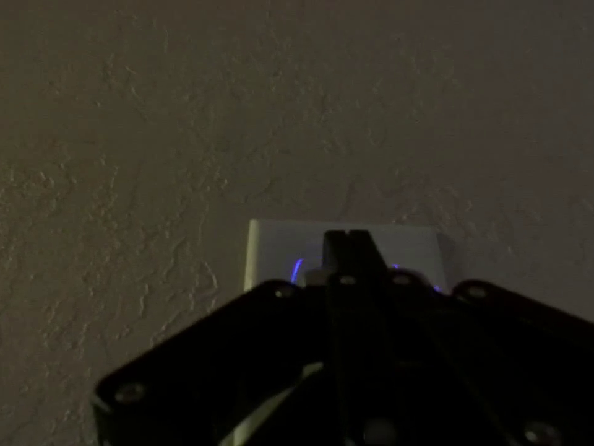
**quick q: the point at <343, 79> farther from cam than the point at <546, 238>? Yes or no?**
yes

**Report the depth value at the point at <184, 206>. (Unit: mm) A rough figure will do. Use a full sentence.**
The distance from the camera to the point at <184, 206> is 199 millimeters.

**how far away is the point at <557, 92> from the camera in this shot
(Unit: mm) A rough figure will do. Use a full sentence.**
The depth at the point at <557, 92> is 258 millimeters.

**Could you check if the point at <93, 21> is closer to the camera than 500 millimeters? Yes or no?**
yes

